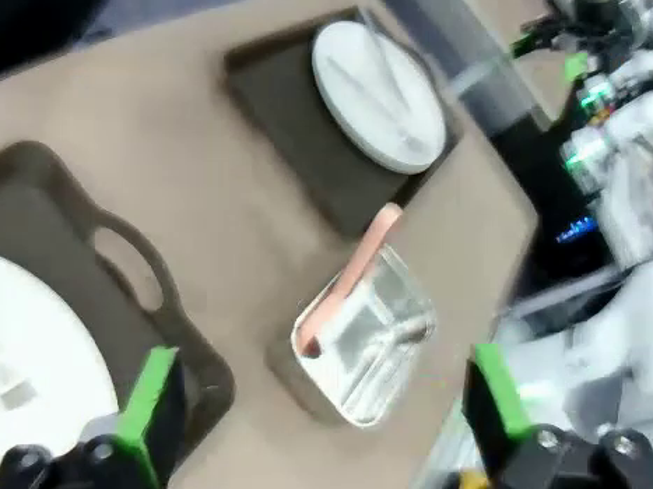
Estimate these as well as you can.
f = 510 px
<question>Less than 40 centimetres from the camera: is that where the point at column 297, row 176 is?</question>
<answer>No.</answer>
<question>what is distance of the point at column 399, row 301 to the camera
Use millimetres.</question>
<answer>581 millimetres.</answer>
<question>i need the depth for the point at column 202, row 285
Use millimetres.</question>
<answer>459 millimetres.</answer>
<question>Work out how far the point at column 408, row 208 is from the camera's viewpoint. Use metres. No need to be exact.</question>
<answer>0.70 metres.</answer>
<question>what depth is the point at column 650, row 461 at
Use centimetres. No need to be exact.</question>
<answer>8 centimetres.</answer>
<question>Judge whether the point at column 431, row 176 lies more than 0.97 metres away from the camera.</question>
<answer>No.</answer>
